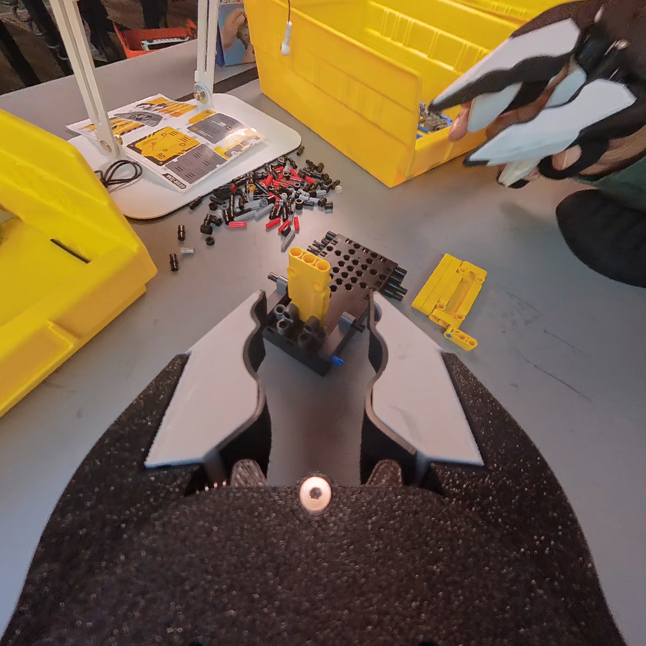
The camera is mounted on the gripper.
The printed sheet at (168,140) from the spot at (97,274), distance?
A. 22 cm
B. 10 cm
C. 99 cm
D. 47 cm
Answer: A
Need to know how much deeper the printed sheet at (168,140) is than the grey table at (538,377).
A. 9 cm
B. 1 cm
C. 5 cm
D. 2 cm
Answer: A
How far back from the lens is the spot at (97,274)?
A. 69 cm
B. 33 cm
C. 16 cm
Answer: C
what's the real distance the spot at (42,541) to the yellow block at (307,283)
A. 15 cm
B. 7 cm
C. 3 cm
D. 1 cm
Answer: A
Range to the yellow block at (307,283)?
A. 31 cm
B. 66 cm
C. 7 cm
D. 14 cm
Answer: D
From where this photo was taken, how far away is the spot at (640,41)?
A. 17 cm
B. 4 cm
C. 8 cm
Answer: A
